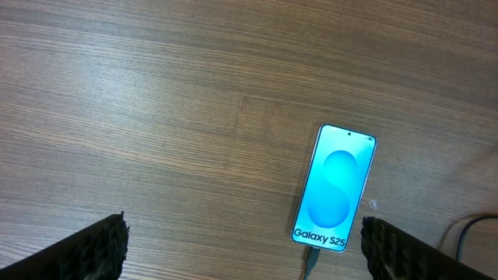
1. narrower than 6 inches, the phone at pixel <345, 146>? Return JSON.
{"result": true}
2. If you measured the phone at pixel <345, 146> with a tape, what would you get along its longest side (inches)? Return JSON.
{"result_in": 5.7}
